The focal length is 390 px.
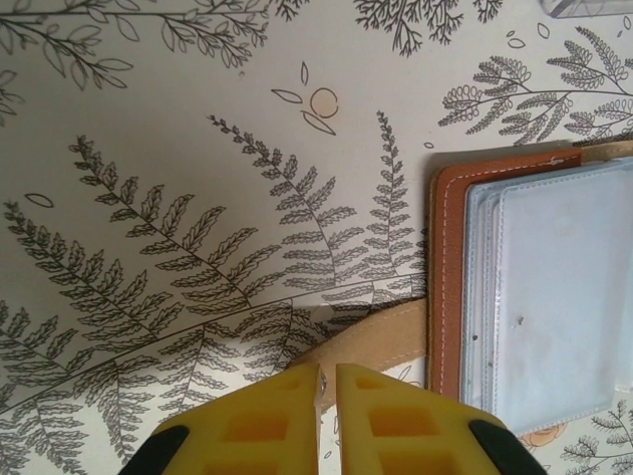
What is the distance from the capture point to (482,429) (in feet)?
0.20

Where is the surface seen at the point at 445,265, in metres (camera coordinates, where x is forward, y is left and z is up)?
(0.119, -0.040, -0.009)

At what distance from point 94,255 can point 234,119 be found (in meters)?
0.04

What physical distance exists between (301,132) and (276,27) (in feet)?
0.08

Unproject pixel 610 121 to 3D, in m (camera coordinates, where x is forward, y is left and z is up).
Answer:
(0.132, -0.101, 0.040)

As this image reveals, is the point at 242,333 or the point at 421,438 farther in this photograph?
the point at 242,333

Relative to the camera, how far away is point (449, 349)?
12.8 centimetres

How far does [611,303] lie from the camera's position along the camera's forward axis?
0.14m

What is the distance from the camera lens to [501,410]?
137mm

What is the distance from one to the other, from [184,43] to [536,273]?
12.0cm

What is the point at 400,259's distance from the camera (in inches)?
4.67

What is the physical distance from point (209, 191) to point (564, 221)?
0.11 meters

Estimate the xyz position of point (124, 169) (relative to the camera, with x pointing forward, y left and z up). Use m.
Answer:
(0.088, 0.043, 0.015)

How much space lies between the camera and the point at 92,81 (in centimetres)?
8.1

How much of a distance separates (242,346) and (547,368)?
0.356ft

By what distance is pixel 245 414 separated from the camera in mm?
71

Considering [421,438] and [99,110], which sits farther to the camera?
[99,110]

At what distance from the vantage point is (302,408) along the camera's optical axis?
0.229 ft

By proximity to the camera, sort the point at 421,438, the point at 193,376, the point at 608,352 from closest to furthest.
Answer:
the point at 421,438 → the point at 193,376 → the point at 608,352

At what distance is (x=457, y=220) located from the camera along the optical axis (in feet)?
0.38

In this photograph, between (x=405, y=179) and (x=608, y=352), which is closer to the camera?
(x=405, y=179)

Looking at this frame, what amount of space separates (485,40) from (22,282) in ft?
0.43

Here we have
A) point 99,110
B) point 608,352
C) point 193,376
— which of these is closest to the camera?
point 99,110
